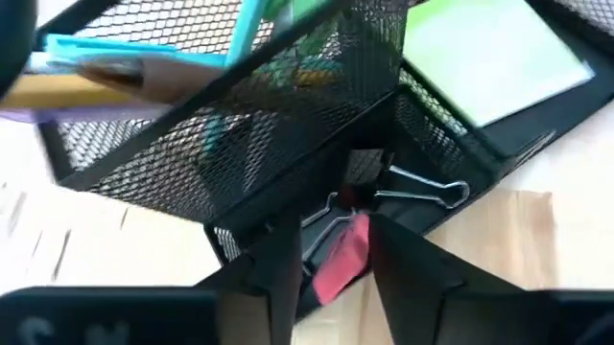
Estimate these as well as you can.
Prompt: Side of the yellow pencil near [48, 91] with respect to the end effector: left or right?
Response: left

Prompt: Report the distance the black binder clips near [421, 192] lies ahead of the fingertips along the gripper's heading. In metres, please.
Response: about 0.035 m

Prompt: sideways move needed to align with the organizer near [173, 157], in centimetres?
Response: left by 4.6 cm

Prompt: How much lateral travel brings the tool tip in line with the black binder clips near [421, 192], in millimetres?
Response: right by 41 mm

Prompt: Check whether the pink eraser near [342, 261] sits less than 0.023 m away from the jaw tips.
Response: yep

